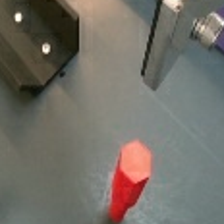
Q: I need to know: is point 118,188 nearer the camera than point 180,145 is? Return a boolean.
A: true
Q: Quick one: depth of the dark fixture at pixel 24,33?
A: 14 in
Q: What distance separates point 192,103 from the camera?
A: 14 in
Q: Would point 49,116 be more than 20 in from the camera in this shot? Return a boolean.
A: false
